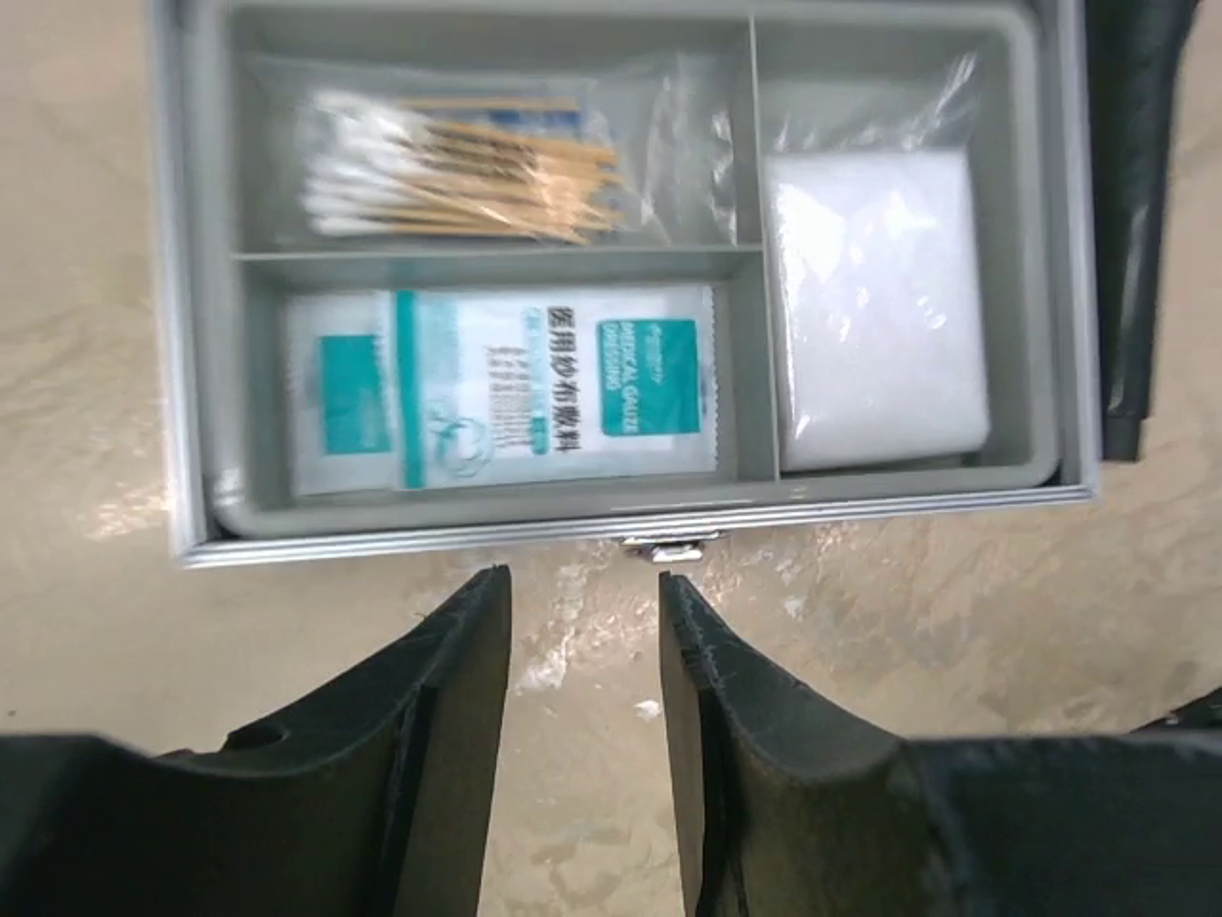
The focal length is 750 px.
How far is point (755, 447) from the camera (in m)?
0.22
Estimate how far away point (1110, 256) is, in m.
0.32
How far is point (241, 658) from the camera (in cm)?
29.5
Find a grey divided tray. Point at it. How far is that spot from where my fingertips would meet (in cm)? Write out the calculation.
Where the fingertips would meet: at (581, 587), depth ~ 14.8 cm
Grey divided tray: at (749, 249), depth ~ 21.3 cm
Forward = object depth - fingertip depth = 21.3 - 14.8 = 6.5 cm
Right of the fingertips ~ 4.4 cm
Down from the fingertips ~ -8.6 cm
Straight-line distance = sqrt(forward**2 + right**2 + down**2) = sqrt(6.5**2 + 4.4**2 + (-8.6)**2) = 11.6 cm
